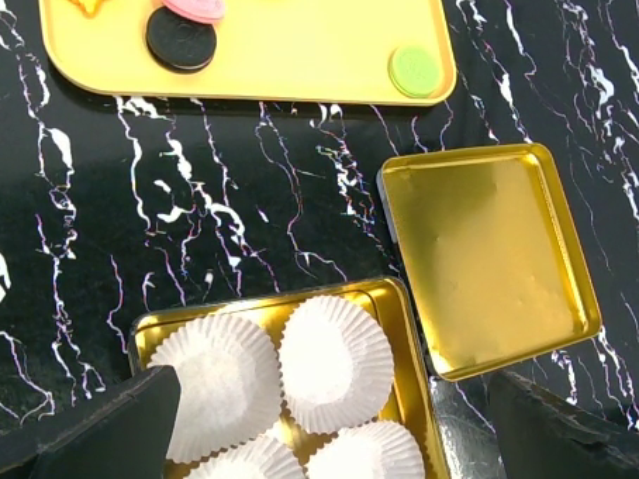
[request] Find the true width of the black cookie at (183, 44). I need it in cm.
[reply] Best guess: 4.4 centimeters.
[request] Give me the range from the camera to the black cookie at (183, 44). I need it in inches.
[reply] Its depth is about 14.6 inches.
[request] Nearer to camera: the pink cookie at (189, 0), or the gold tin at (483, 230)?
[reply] Going with the pink cookie.
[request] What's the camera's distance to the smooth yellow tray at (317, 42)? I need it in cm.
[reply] It's roughly 42.2 centimeters from the lens.
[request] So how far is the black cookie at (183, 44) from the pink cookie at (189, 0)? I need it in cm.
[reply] 2.9 centimeters
